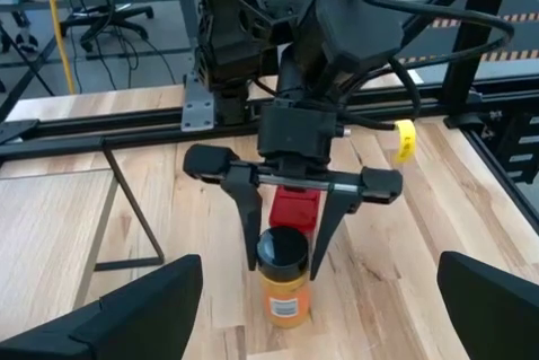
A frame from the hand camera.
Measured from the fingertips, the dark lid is 19.7 centimetres away.
